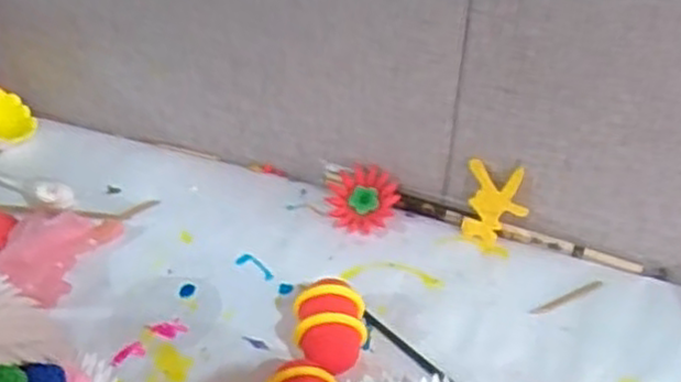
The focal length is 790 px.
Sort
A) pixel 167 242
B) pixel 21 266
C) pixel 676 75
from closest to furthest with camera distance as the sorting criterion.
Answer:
pixel 676 75 < pixel 21 266 < pixel 167 242

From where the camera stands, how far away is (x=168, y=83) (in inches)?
22.22

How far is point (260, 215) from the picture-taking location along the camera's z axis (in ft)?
1.776

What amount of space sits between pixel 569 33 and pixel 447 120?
0.099 m

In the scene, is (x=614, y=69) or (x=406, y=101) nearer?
(x=614, y=69)

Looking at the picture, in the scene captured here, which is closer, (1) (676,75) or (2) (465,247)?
(1) (676,75)

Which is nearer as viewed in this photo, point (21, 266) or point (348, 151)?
point (21, 266)

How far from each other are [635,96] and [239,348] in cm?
26.6

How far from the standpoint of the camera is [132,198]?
1.820ft

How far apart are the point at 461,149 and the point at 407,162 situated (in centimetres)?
4.1

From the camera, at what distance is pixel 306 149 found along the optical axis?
552 mm

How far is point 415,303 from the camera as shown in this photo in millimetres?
483

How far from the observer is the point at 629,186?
1.553 ft

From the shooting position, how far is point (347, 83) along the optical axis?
509 millimetres

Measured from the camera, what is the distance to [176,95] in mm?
567

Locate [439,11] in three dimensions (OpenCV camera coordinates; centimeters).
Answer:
(5.7, -10.3, 45.7)

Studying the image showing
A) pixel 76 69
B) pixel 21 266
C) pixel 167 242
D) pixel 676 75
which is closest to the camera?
pixel 676 75

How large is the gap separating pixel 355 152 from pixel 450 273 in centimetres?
10.5

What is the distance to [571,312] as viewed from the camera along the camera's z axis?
18.98 inches

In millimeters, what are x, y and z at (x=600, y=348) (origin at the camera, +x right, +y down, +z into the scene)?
(152, 92, 461)

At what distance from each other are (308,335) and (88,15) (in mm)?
282

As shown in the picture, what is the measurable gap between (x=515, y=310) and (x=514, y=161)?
9.3 cm

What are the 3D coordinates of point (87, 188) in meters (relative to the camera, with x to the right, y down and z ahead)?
(-0.176, -0.002, 0.555)
